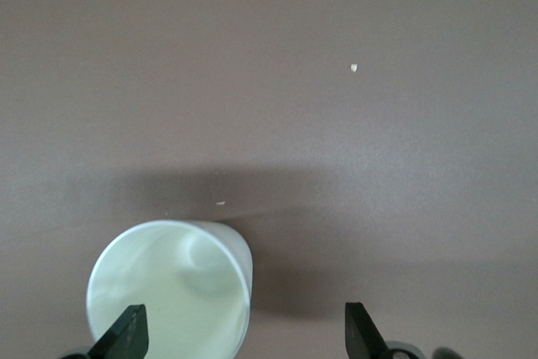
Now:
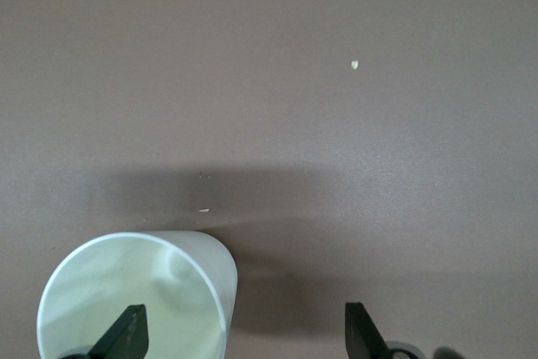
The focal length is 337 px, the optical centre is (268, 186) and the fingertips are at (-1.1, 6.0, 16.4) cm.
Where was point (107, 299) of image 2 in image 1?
[139, 285]
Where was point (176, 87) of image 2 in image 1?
[191, 91]
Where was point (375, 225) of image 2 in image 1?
[375, 212]
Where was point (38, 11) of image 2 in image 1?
[63, 26]
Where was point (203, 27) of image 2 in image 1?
[214, 36]
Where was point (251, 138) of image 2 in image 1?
[261, 136]
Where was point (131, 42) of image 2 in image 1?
[148, 51]
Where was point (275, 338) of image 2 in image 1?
[287, 318]
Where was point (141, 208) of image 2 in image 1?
[163, 202]
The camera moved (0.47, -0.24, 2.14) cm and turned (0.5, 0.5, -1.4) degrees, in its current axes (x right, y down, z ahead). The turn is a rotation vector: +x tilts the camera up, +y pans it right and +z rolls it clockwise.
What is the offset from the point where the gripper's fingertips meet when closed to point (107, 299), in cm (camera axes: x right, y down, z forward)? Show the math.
In image 1: (139, 285)
Lens distortion: small
Corrected for the turn = (139, 285) rotated by (-0.5, -0.5, 1.4) degrees = (133, 285)
Shift in x = 133 − 107 = 26 px
Pixels from centre = 133 − 268 = -135 px
Depth = (focal length × move right − pixels from centre × move ahead) / shift = (337 × 0.47 − (-135) × 2.14) / 26 = (158.39 − (-288.9)) / 26 = 447.29 / 26 = 17.2 cm
Right of the camera ≈ -8.3 cm
Down from the camera ≈ 5.9 cm
From the fingertips = (right, down, depth) − fingertips = (-8.3, 5.9, 17.2) − (-1.1, 6.0, 16.4) = (-7.2, -0.1, 0.8) cm
Between the fingers? no
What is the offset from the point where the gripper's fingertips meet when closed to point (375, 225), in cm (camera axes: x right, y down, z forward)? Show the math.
In image 1: (375, 212)
Lens distortion: small
Corrected for the turn = (375, 212) rotated by (-0.5, -0.5, 1.4) degrees = (371, 217)
Shift in y = 217 − 225 = -8 px, too small to triangulate
Depth ≈ 20.0 cm
Right of the camera = (x − centre x) × depth / focal length = (375 − 268) × 20.0 / 337 = 6.4 cm
Down from the camera = (y − centre y) × depth / focal length = (225 − 186) × 20.0 / 337 = 2.3 cm
From the fingertips = (right, down, depth) − fingertips = (6.4, 2.3, 20.0) − (-1.1, 6.0, 16.4) = (7.5, -3.7, 3.6) cm
Between the fingers? no
